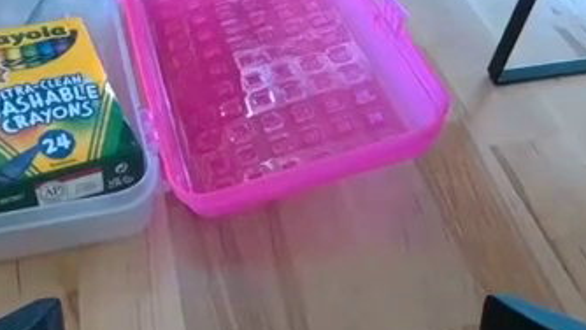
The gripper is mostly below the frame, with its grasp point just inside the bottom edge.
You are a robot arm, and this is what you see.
- Horizontal and vertical move so the jaws point at the yellow-green crayon box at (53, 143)?
A) right 0.087 meters; up 0.001 meters B) left 0.087 meters; up 0.001 meters
- B)
- How far in front of the tool tip does the yellow-green crayon box sit along the tool axis, ignoring sideways offset?
A) 0.152 meters B) 0.072 meters C) 0.105 meters D) 0.049 meters
- A)
